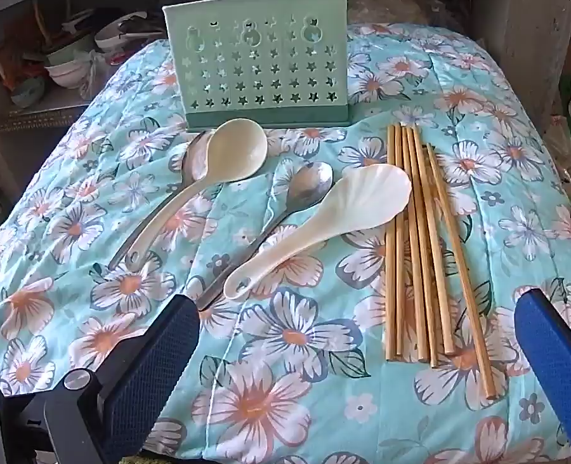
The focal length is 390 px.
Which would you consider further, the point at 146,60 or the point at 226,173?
the point at 146,60

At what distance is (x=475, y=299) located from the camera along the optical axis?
23.5 cm

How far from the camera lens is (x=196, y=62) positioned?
372mm

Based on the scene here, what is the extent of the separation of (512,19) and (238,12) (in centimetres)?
47.6

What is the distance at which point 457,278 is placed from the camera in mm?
254

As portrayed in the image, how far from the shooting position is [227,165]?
1.196 feet

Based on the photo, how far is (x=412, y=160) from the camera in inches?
13.21

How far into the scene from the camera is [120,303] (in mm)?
285

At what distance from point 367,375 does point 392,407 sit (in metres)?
0.026

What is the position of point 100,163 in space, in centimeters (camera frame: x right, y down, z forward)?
(-21.9, -7.3, 41.5)

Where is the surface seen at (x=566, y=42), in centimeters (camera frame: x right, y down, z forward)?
(48.8, -33.0, 49.5)

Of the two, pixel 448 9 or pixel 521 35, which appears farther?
pixel 448 9

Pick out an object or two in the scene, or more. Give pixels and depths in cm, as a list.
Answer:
- green holder (257, 68): 37.3 cm

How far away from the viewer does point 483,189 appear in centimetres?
29.7

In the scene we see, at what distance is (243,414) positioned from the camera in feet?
0.702

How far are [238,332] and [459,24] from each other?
77.1cm

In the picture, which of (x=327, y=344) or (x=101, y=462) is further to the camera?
(x=327, y=344)

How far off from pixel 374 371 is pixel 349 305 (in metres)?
0.053
